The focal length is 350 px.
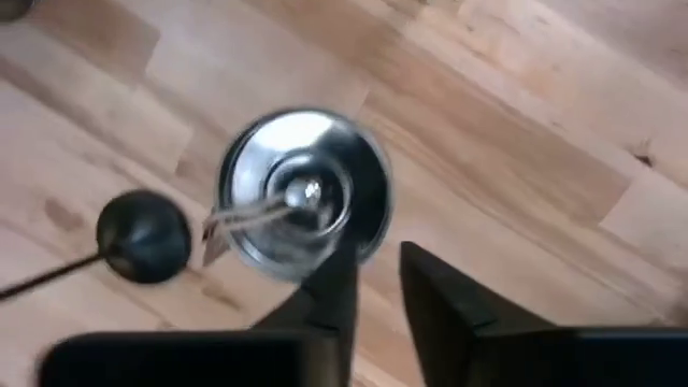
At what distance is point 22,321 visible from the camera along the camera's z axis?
0.27 meters

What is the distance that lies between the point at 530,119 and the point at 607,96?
0.05 metres

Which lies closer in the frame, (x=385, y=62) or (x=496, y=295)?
(x=496, y=295)

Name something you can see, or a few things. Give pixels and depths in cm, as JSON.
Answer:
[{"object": "silver metal candle holder", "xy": [303, 194], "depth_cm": 15.5}]

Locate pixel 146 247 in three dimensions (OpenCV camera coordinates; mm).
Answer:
(-137, 36, 232)

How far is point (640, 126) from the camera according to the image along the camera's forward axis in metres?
0.21

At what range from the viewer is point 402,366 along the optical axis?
248 millimetres

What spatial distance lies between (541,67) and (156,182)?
0.870 ft

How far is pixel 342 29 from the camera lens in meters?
0.22

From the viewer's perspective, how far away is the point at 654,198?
0.22 meters

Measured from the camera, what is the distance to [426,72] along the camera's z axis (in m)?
0.22

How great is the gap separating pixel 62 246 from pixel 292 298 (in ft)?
0.92

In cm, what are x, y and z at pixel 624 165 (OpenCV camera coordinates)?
(17.1, -1.8, 21.6)

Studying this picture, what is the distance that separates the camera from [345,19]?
218 mm

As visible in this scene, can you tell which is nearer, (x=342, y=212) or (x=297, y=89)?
(x=342, y=212)

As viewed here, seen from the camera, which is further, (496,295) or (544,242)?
(544,242)

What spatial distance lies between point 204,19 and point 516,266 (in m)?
0.26

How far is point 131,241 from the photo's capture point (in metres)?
0.23
